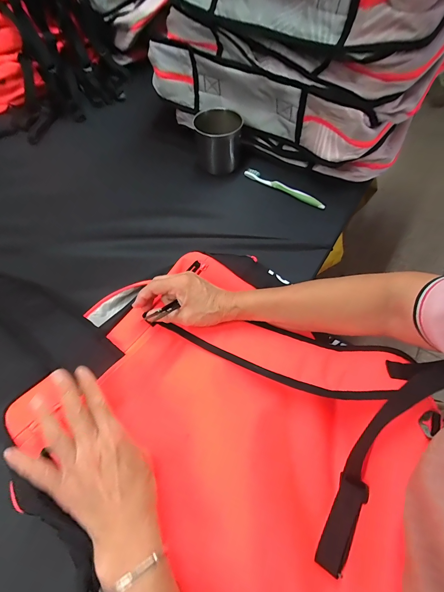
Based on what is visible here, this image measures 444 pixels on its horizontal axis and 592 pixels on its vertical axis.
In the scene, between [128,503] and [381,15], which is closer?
[128,503]

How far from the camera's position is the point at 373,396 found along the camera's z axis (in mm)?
337

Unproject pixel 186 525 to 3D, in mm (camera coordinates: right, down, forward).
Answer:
(-37, 240, 292)

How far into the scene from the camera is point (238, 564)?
283 mm

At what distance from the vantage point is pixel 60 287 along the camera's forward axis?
19.51 inches

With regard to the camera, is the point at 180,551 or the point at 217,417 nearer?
the point at 180,551

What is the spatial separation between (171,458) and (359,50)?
0.633 m

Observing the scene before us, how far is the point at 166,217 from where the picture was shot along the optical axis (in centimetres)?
56.2

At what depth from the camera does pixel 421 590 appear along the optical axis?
0.663 feet

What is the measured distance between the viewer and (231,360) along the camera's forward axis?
0.377 m

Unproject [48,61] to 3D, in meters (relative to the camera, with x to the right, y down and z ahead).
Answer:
(-0.445, -0.602, 0.719)

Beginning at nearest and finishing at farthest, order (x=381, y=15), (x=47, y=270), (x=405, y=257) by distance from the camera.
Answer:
(x=381, y=15) → (x=47, y=270) → (x=405, y=257)

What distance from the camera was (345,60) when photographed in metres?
0.448

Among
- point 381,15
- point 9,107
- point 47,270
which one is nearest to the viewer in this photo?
point 381,15

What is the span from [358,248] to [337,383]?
3.982ft

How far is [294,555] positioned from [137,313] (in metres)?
0.344

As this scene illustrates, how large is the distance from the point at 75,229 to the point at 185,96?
375 millimetres

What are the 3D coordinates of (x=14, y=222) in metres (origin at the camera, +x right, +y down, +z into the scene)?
(-0.417, -0.148, 0.562)

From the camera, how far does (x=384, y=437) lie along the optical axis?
1.081ft

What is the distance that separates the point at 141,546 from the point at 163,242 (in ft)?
1.392

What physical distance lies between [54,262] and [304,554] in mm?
565

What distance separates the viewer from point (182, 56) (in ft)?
1.828

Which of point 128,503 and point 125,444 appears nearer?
point 128,503
